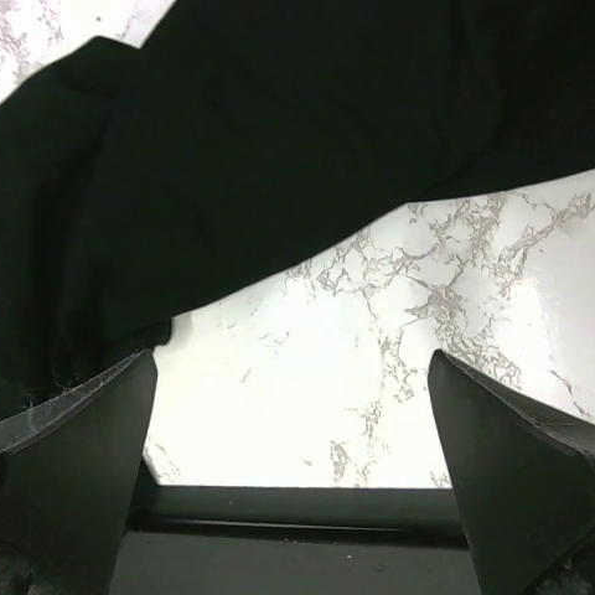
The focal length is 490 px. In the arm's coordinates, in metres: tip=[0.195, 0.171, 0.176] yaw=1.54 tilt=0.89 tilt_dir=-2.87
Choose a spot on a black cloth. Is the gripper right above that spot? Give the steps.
Black cloth: at (154, 179)
Spot straight below the gripper: (382, 324)
Gap right in the picture ~ -0.139 m
Gap up in the picture ~ 0.094 m
Picture right, in the arm's axes = (cos(yaw), sin(yaw)) = (cos(1.54), sin(1.54)) = (0.031, 1.000)
Picture up, in the arm's axes = (-sin(yaw), cos(yaw)) = (-1.000, 0.031)
Move = gap right * picture right + gap up * picture up = -0.139 * (0.031, 1.000) + 0.094 * (-1.000, 0.031) = (-0.098, -0.136) m
New position = tip + move = (0.195, 0.171) + (-0.098, -0.136) = (0.097, 0.035) m
Length of the move = sqrt((-0.098)**2 + (-0.136)**2) = 0.168 m
Lined up (within 0.02 m)? 0.168 >= 0.02, so no
